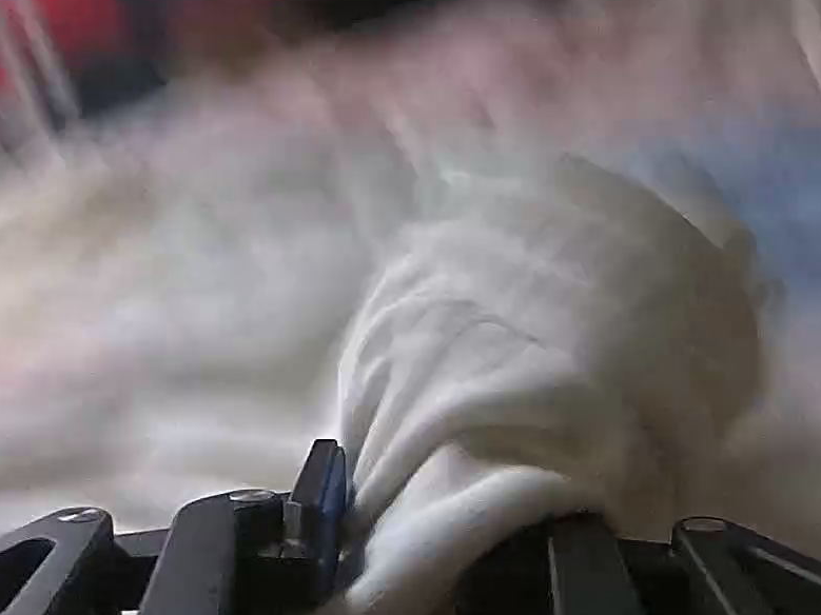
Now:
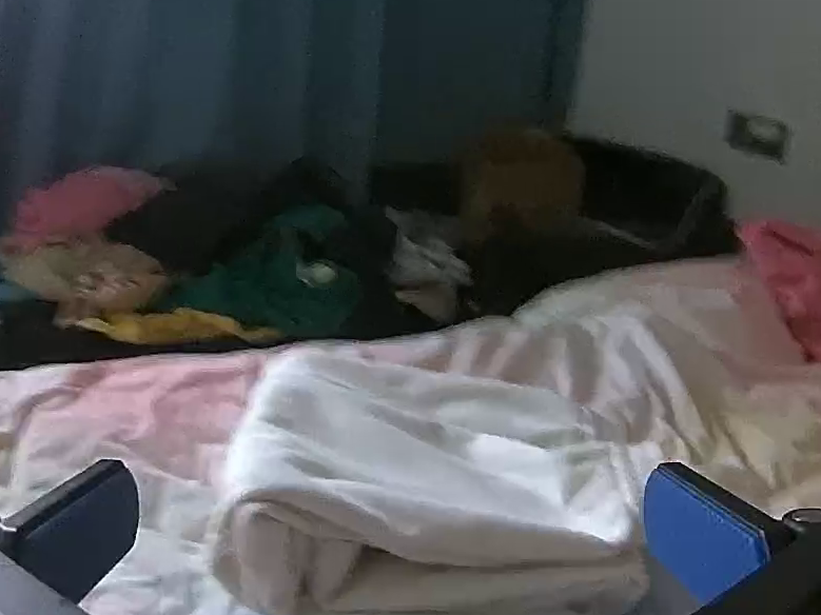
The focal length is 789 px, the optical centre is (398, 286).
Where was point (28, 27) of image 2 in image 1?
out of view
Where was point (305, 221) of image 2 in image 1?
out of view
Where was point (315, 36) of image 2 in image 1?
out of view
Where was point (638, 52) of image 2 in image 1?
out of view
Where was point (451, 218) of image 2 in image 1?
out of view
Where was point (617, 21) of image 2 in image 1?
out of view
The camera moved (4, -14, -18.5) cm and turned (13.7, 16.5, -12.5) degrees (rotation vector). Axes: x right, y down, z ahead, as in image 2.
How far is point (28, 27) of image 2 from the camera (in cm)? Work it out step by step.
In image 1: out of view, so can't triangulate
Estimated depth: about 152.3 cm
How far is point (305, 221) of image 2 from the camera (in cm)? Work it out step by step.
In image 1: out of view, so can't triangulate
Estimated depth: about 157.2 cm
